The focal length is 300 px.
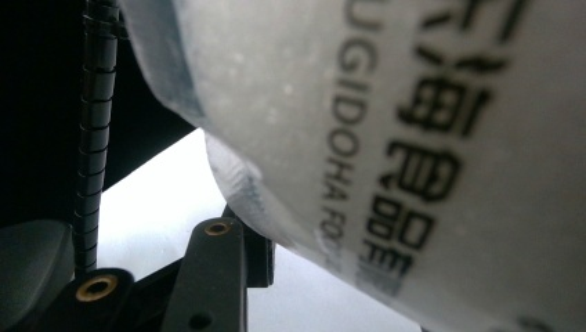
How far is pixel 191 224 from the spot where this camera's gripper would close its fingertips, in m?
0.205

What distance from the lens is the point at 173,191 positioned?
0.324m

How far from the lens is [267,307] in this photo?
207 mm

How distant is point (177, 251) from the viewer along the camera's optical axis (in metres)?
0.266

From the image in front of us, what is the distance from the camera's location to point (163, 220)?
0.298 meters

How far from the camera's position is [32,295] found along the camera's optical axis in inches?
7.01

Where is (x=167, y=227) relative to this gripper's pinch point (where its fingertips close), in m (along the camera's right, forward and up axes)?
(-0.129, 0.177, -0.053)

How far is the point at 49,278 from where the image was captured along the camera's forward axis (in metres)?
0.188

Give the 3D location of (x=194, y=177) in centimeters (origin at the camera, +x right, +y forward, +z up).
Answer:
(-10.7, 32.8, -1.3)

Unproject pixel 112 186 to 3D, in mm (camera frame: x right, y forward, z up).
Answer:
(-221, 368, -25)

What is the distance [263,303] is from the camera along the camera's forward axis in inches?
8.26

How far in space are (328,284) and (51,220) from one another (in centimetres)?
20.9

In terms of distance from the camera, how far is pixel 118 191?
0.357 meters

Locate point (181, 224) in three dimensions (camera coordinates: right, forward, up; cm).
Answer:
(-10.6, 28.6, -5.6)

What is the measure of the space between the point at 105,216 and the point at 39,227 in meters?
0.119

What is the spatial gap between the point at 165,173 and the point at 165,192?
0.110 feet

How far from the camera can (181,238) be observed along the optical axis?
0.274 metres

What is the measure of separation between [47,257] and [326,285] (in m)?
0.187

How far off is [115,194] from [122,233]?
70mm

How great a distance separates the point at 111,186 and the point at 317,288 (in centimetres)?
29.8
